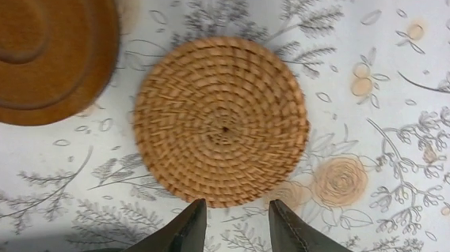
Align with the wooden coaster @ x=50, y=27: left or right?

Left

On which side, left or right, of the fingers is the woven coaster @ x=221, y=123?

Left

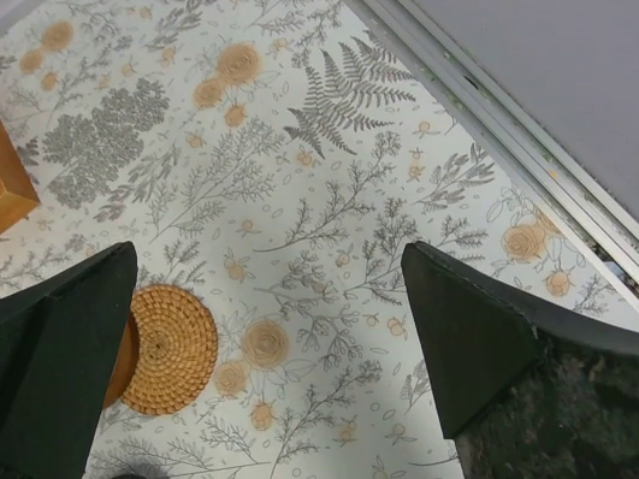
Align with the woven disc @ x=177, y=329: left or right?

Left

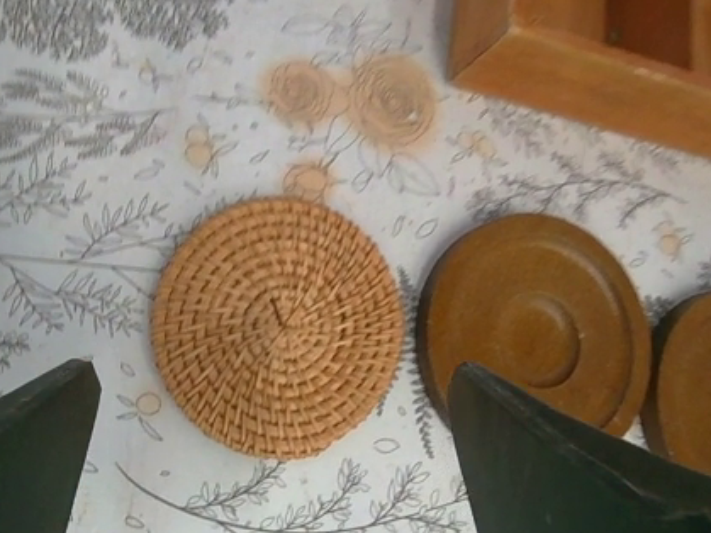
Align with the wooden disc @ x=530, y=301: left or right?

Right

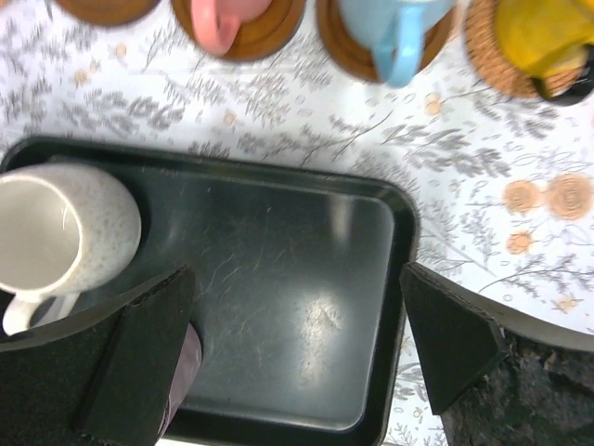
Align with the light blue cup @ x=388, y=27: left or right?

Right

